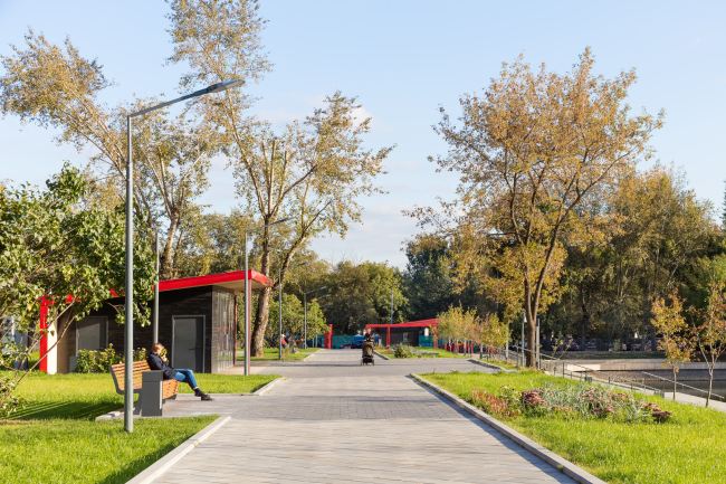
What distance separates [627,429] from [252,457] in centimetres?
583

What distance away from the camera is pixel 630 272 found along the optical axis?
5794 cm

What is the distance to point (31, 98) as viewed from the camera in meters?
32.2

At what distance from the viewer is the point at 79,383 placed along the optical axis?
21.4m

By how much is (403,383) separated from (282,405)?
7.16m

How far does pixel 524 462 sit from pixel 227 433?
4.65 metres

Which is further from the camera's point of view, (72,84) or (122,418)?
(72,84)

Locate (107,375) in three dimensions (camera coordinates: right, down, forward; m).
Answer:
(-8.87, 4.62, 25.88)

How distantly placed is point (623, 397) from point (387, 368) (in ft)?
60.9

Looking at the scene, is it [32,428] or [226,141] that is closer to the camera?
[32,428]

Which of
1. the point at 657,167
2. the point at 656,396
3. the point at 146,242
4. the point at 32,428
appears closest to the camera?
the point at 32,428

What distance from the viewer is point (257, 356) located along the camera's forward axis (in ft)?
133

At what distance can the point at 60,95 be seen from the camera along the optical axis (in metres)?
32.9

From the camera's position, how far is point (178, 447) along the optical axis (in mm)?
9367

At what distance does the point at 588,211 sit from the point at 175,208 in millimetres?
29024

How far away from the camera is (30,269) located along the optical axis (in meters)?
12.0

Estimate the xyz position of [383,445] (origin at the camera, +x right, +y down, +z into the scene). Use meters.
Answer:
(0.28, 2.75, 10.06)

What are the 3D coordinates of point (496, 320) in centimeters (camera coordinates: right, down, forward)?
(743, 435, 4147)

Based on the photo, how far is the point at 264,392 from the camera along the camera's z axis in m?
18.7

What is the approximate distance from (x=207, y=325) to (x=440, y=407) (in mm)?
15574

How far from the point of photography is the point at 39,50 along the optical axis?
3247 cm

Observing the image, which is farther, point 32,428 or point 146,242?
point 146,242

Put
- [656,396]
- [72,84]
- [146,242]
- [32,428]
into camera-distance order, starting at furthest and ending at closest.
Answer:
[72,84] > [656,396] > [146,242] > [32,428]
